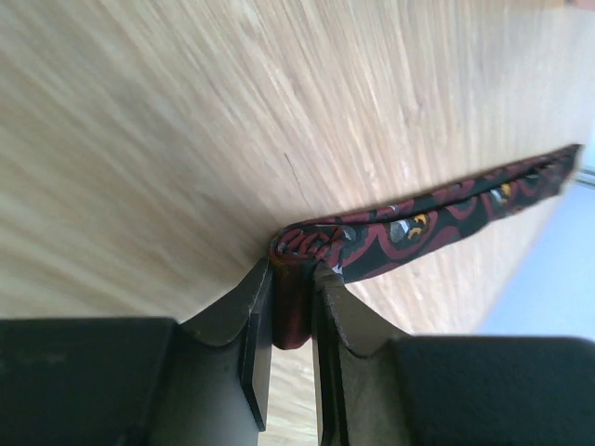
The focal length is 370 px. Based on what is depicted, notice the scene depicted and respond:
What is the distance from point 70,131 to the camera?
87 millimetres

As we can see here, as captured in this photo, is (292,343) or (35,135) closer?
(35,135)

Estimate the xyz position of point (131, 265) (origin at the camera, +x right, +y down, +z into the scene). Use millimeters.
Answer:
(-52, 13, 112)

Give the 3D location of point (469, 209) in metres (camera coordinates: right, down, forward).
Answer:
(0.127, -0.010, 0.272)

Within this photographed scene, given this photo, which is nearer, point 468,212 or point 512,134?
point 468,212

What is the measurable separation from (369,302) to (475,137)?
139mm

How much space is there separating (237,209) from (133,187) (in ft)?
0.129

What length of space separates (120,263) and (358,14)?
4.75 inches

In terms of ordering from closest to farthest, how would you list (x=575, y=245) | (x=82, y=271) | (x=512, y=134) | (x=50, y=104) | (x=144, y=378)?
1. (x=144, y=378)
2. (x=50, y=104)
3. (x=82, y=271)
4. (x=512, y=134)
5. (x=575, y=245)

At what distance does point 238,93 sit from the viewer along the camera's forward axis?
11.4 centimetres

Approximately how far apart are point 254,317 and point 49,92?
6.9 centimetres

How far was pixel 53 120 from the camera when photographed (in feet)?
0.273

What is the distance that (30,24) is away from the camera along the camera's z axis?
0.244 ft

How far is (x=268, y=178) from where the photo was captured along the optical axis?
137 mm

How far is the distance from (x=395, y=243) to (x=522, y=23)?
0.560 feet

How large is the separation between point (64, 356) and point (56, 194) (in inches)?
2.88

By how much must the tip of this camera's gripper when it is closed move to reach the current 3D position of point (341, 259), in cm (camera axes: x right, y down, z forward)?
(2.3, 0.0, 2.4)

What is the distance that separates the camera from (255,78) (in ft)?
0.380

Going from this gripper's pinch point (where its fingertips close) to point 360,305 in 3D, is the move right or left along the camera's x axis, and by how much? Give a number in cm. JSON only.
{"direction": "right", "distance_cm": 1.9}

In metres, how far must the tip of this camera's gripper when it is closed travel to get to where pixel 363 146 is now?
0.066

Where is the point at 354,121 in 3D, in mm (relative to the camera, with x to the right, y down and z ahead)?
(24, -44, 158)

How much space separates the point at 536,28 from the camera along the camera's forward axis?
0.254 meters

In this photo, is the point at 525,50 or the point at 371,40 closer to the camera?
the point at 371,40

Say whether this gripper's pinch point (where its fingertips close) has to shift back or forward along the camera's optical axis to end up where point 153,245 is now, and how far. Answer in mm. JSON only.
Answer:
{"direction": "back", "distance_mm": 34}

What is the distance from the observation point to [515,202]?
0.349 meters

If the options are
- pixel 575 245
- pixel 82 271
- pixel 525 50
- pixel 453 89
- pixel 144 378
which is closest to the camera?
pixel 144 378

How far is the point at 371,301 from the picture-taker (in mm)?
248
